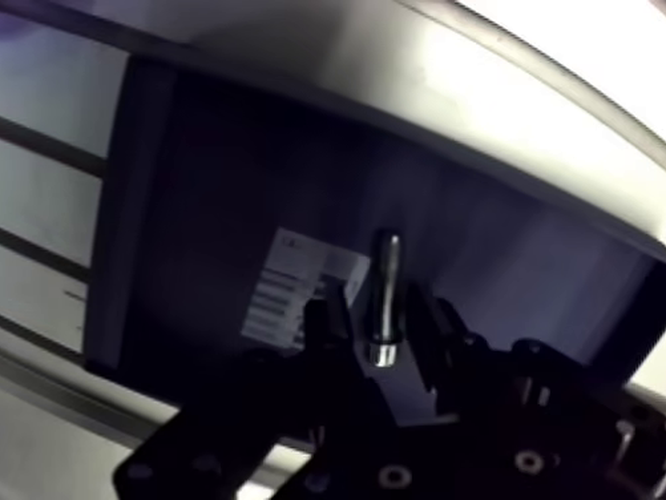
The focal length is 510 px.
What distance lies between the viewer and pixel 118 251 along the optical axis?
15.7 cm

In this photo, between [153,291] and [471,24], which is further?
[153,291]

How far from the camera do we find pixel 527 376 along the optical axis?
0.128m

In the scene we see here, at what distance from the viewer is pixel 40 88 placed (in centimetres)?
15.9

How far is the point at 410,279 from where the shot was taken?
18.6cm

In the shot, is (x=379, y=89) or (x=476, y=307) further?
(x=476, y=307)

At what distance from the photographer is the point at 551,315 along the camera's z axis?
195mm

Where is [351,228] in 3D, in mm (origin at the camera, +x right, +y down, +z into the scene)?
(6, -8, 178)

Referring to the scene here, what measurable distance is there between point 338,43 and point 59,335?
0.178 meters

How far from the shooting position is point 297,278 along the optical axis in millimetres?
187

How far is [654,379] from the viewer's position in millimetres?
220

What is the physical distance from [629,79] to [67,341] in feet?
0.860

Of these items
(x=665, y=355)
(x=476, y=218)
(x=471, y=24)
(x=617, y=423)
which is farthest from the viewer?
(x=665, y=355)

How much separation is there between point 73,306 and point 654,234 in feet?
0.830

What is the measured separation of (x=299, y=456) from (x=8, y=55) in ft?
0.747

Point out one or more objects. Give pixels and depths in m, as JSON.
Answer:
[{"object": "white label", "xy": [286, 286], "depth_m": 0.189}, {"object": "black tray", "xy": [132, 226], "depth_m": 0.153}]

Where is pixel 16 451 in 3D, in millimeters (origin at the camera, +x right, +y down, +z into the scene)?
(-185, 120, 242)

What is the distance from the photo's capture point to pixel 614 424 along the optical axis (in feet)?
0.341
